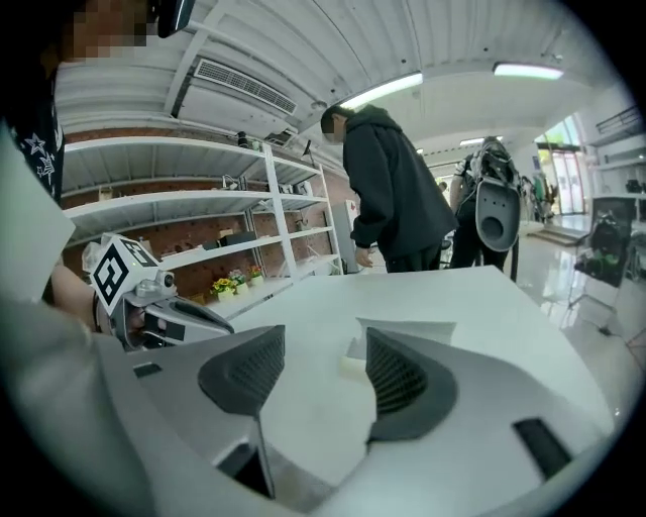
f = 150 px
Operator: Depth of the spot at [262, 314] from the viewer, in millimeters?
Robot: 457 millimeters or so.
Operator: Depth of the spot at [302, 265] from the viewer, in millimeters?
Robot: 1983 millimeters or so.
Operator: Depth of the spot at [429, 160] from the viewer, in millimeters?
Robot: 3831 millimeters or so.
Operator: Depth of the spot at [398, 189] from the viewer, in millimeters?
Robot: 531 millimeters or so.
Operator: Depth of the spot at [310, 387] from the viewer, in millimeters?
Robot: 184 millimeters or so.
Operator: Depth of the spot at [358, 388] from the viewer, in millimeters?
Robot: 168 millimeters or so.
